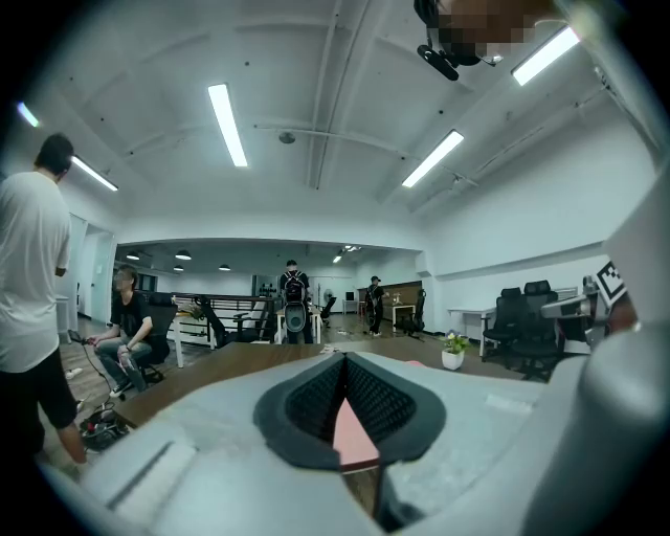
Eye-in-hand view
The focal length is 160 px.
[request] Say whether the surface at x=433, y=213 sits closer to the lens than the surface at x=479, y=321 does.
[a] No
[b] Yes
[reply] [a]
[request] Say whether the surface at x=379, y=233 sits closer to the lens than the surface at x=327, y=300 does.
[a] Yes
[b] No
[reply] [a]
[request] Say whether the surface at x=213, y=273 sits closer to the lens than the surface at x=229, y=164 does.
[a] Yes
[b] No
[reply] [b]
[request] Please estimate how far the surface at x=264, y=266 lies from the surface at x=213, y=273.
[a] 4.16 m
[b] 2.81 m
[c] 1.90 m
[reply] [c]
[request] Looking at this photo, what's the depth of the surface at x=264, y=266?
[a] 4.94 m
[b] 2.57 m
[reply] [a]
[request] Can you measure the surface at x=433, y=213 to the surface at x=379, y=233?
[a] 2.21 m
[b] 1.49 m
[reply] [b]
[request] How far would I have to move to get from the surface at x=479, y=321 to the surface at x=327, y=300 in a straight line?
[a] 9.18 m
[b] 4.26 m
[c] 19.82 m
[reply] [b]
